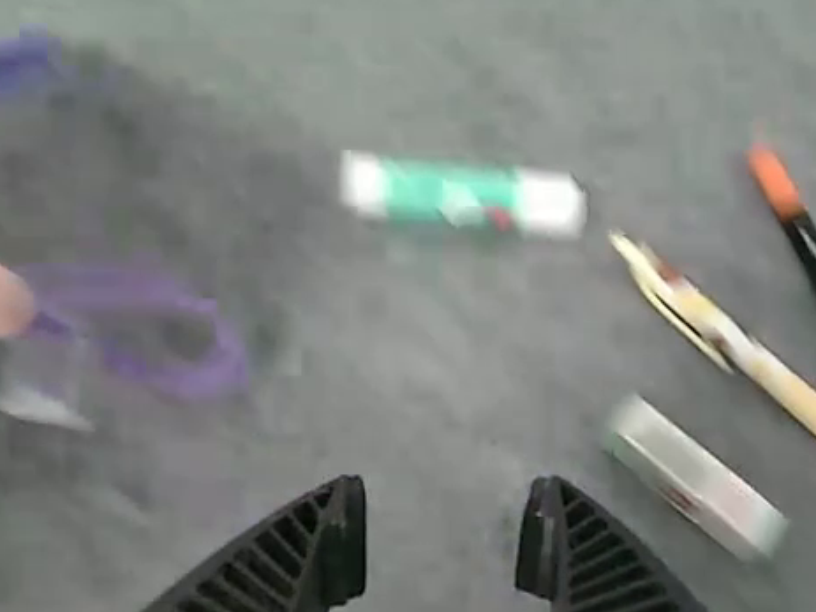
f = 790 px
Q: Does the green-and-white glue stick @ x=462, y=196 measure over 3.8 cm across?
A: Nope.
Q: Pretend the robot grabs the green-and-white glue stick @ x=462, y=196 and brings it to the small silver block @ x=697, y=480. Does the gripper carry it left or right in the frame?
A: right
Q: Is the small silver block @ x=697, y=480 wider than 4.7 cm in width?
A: Nope.
